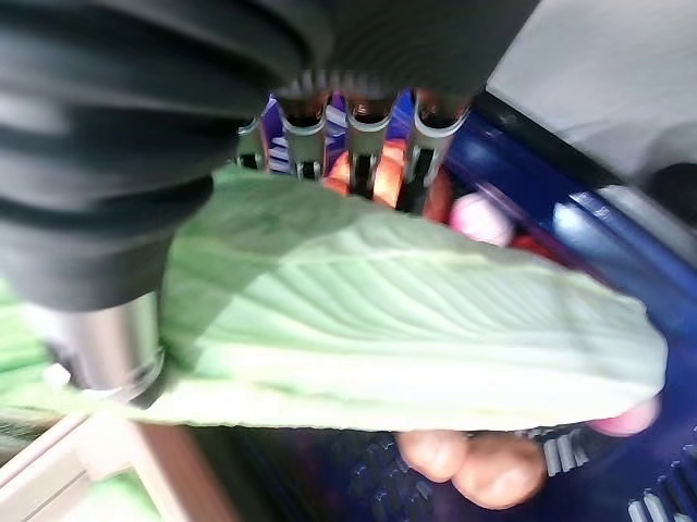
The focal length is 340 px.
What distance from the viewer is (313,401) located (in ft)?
0.36

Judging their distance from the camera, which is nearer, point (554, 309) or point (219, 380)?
point (219, 380)

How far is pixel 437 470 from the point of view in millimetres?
349

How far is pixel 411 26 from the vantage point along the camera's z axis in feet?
0.20

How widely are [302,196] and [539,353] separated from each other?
99 millimetres

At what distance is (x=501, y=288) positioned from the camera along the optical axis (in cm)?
12.0

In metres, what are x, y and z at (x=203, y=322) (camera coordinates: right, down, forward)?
(-0.036, 0.013, 0.097)

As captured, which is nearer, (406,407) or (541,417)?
(406,407)

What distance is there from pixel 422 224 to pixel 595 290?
8.5 cm

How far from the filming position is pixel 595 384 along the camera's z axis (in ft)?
0.45

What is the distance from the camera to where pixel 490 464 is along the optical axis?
356mm

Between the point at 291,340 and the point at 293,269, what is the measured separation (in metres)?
0.02

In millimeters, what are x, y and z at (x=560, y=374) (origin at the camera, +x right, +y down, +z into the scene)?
(84, 36, 127)

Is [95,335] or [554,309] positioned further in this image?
[554,309]

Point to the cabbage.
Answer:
(381, 338)

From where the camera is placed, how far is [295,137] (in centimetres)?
14.6

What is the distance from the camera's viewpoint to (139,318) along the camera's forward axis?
2.74 inches

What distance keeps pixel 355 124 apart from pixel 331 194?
0.03 m
